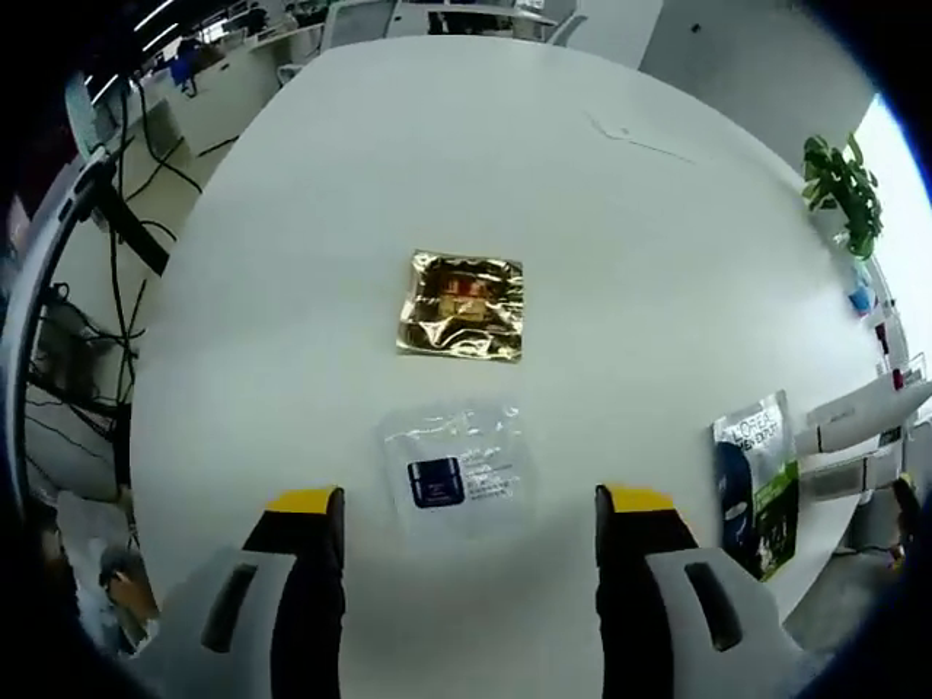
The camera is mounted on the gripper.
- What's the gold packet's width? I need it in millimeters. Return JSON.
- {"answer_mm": 63}
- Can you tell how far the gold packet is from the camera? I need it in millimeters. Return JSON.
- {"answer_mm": 162}
